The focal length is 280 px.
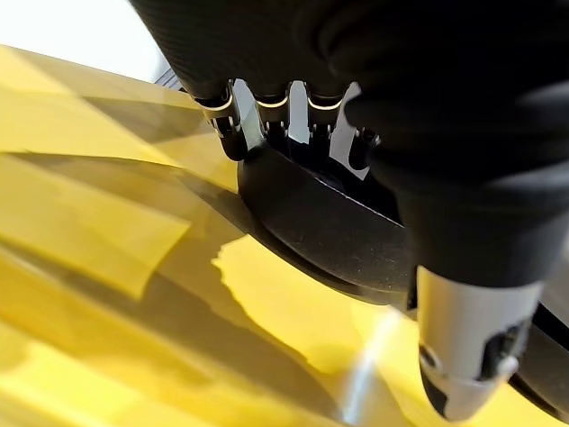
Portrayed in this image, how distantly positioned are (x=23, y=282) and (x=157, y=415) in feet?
0.182

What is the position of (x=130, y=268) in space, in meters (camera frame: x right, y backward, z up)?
(-0.057, -0.105, -0.021)

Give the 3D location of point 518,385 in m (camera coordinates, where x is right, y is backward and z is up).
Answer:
(0.155, -0.176, -0.114)

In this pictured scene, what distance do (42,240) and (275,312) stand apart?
0.291 ft

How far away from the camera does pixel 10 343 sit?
0.238 ft

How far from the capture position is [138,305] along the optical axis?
96 millimetres

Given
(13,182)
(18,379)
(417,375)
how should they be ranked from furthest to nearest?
(417,375) > (13,182) > (18,379)

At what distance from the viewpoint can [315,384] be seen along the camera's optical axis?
0.356ft

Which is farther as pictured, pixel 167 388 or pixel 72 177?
pixel 72 177

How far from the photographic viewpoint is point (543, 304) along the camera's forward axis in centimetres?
16.6

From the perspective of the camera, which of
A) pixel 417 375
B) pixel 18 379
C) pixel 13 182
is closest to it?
pixel 18 379

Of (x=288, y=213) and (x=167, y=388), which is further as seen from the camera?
(x=288, y=213)

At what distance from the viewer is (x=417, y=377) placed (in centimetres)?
14.0

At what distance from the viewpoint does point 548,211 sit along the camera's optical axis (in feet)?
0.153

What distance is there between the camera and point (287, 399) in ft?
0.324

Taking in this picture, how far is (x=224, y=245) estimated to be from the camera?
0.458 feet

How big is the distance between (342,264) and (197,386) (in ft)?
0.301

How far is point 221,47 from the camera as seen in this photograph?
3.00 inches

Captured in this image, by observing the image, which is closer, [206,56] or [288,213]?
[206,56]

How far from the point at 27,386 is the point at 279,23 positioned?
0.342 ft

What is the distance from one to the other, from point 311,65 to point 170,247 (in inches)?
3.54

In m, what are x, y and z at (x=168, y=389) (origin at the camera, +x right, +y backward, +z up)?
(-0.035, -0.083, -0.053)

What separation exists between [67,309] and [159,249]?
3.8cm
